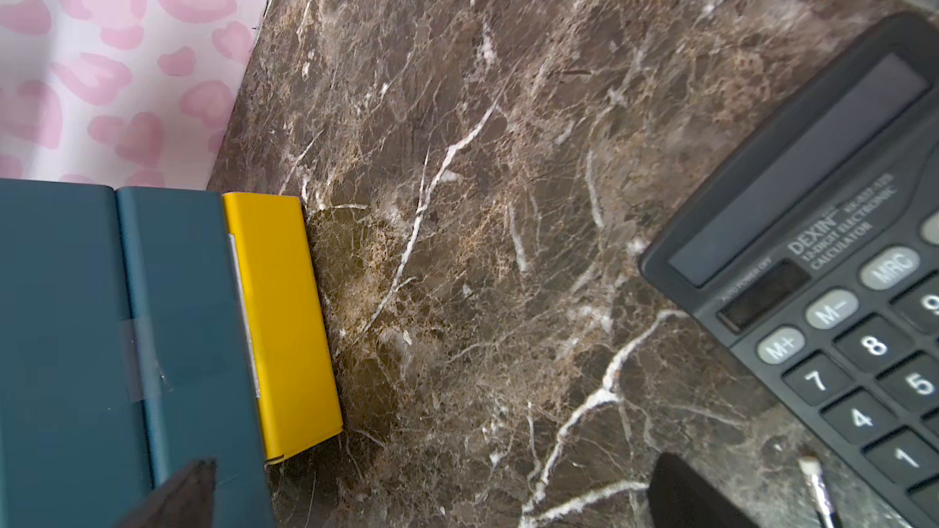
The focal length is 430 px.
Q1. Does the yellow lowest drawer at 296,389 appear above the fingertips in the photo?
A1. yes

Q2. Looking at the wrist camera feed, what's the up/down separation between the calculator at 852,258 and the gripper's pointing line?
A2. up by 0.9 centimeters

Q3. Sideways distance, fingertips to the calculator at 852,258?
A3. right by 16.2 centimeters

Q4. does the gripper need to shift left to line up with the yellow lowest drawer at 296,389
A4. yes

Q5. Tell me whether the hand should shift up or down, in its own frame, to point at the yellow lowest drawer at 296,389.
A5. down

